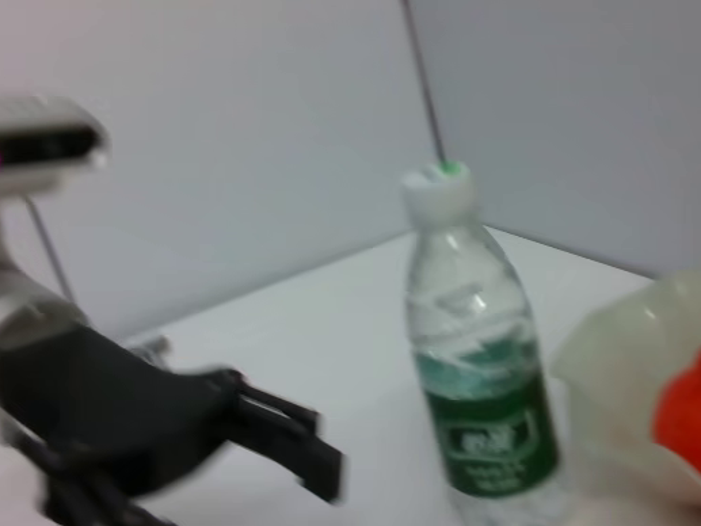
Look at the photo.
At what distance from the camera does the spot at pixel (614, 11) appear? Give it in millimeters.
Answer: Estimated at 569 mm.
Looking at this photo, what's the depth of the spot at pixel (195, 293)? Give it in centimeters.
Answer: Depth: 84.2 cm.
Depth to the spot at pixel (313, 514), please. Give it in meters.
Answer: Estimated at 0.465 m.
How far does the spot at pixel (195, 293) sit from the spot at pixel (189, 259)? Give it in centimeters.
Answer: 3.6 cm or so.
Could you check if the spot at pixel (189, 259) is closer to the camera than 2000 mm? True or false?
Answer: True
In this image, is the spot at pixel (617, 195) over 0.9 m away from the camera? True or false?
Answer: False
